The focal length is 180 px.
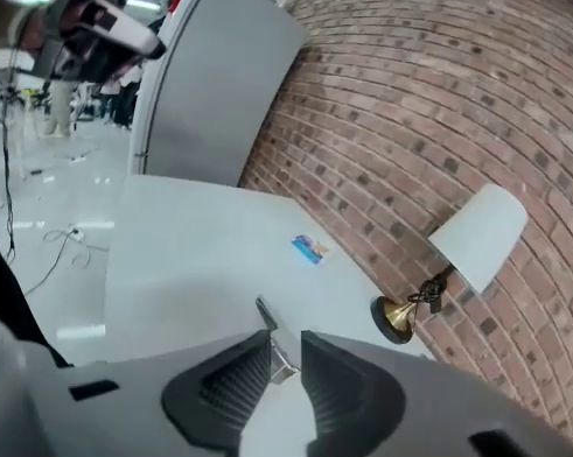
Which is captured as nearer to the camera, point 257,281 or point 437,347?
point 257,281

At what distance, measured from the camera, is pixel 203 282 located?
0.800 ft

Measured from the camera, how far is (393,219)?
47.3 cm

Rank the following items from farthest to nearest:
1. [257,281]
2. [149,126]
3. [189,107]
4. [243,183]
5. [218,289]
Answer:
[243,183] > [189,107] > [149,126] > [257,281] > [218,289]

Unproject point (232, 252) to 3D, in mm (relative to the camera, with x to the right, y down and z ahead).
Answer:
(-104, 46, 330)

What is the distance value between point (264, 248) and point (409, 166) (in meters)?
0.47

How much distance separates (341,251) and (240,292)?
1.320 feet

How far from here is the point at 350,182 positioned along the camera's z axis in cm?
57.9

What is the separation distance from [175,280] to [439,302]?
516 mm

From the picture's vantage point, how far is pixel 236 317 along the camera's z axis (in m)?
0.22

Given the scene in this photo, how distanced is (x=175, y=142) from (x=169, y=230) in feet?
1.93

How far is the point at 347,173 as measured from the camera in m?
0.59

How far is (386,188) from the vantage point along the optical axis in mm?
490

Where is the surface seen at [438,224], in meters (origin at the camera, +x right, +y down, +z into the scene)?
(0.402, -0.019, 0.384)

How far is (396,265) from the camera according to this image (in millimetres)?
461

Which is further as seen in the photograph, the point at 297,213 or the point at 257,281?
the point at 297,213

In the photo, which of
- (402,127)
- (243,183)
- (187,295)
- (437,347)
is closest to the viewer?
(187,295)

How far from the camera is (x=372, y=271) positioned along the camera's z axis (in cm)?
51.3

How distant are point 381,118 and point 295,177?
0.41 metres

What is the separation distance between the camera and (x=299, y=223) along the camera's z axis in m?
0.59

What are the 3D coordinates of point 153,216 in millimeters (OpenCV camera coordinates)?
(-262, -29, 299)

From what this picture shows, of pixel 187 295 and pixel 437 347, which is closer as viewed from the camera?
pixel 187 295

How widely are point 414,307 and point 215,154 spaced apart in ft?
3.17
